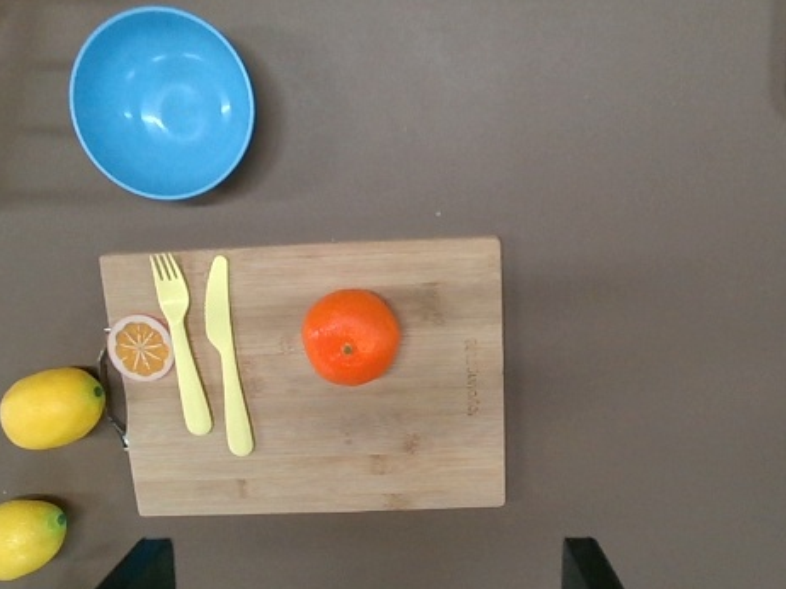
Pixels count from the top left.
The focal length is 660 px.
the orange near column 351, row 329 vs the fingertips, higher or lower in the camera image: Higher
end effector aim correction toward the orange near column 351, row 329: Left 3.6 centimeters, up 1.4 centimeters
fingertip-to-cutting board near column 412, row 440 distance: 40.9 centimeters
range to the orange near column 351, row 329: 49.3 centimeters
